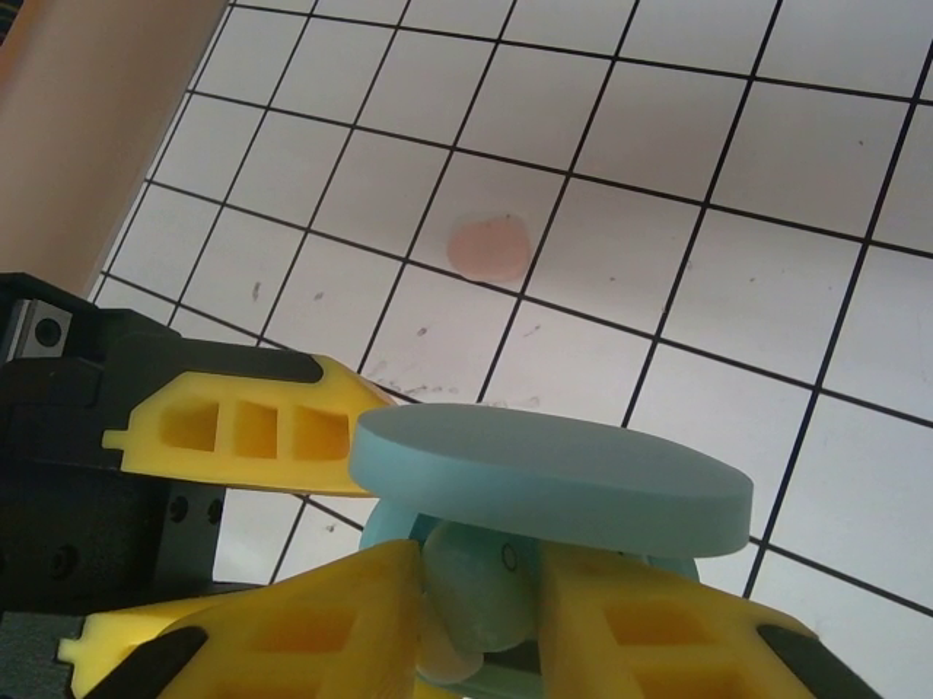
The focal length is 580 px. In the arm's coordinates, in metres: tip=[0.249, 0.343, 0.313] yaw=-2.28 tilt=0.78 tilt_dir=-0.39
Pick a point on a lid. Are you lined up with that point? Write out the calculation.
Lid: at (554, 474)
Where the gripper would land if lowered straight down: (478, 567)
Gap right in the image ~ 0.017 m
Gap up in the image ~ 0.013 m
Image right, in the arm's axes = (cos(yaw), sin(yaw)) = (cos(-2.28), sin(-2.28)) = (-0.651, -0.759)
Image up, in the arm's axes = (-sin(yaw), cos(yaw)) = (0.759, -0.651)
Move = gap right * image right + gap up * image up = 0.017 * (-0.651, -0.759) + 0.013 * (0.759, -0.651) = (-0.001, -0.021) m
Goal = tip + move = (0.249, 0.343) + (-0.001, -0.021) = (0.248, 0.322) m
Distance to move = sqrt((-0.001)**2 + (-0.021)**2) = 0.021 m
Lined up (within 0.02 m)? 0.021 >= 0.02, so no
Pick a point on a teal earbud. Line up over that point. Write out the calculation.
Teal earbud: at (489, 575)
Where the gripper would land if lowered straight down: (478, 567)
Gap right in the image ~ 0.004 m
Gap up in the image ~ 0.000 m
Image right, in the arm's axes = (cos(yaw), sin(yaw)) = (cos(-2.28), sin(-2.28)) = (-0.651, -0.759)
Image up, in the arm's axes = (-sin(yaw), cos(yaw)) = (0.759, -0.651)
Move = gap right * image right + gap up * image up = 0.004 * (-0.651, -0.759) + 0.000 * (0.759, -0.651) = (-0.003, -0.003) m
Goal = tip + move = (0.249, 0.343) + (-0.003, -0.003) = (0.246, 0.340) m
Distance to move = sqrt((-0.003)**2 + (-0.003)**2) = 0.004 m
Already lined up (within 0.02 m)? 0.004 < 0.02, so yes
